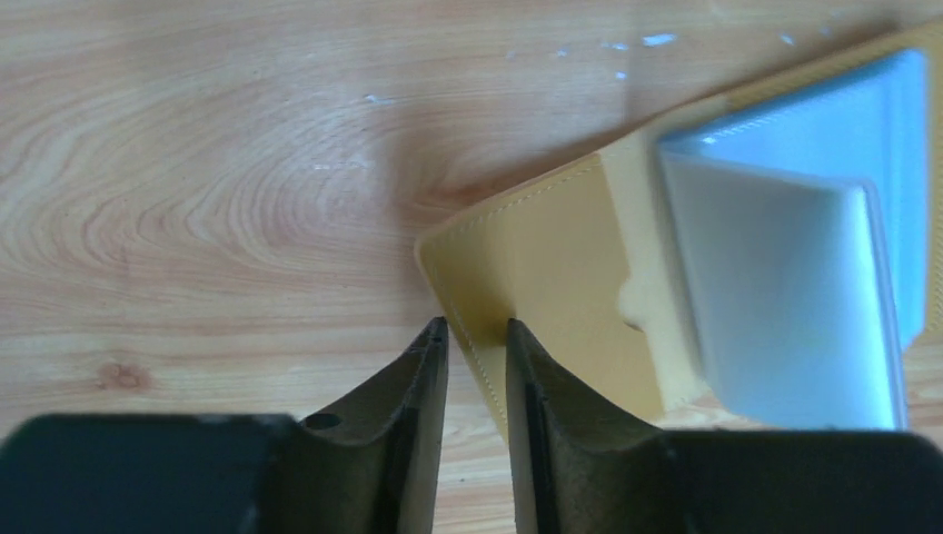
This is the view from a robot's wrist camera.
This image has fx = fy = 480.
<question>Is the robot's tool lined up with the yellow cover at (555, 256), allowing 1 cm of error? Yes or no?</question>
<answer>No.</answer>
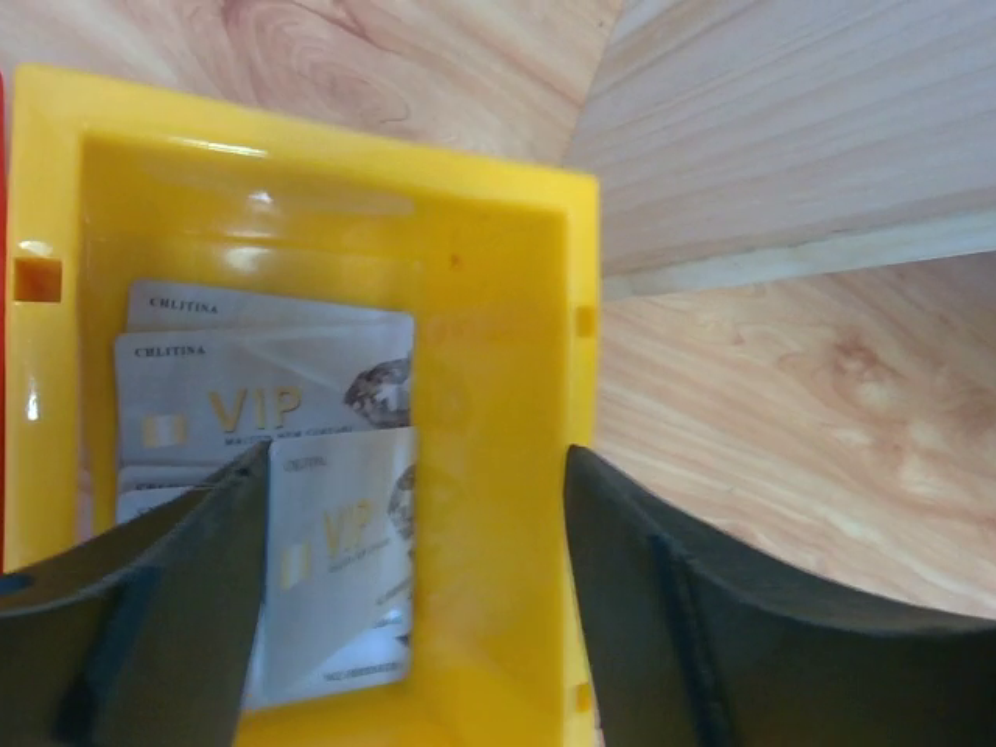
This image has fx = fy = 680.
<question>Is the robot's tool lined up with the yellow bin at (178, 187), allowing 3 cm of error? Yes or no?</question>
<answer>No.</answer>
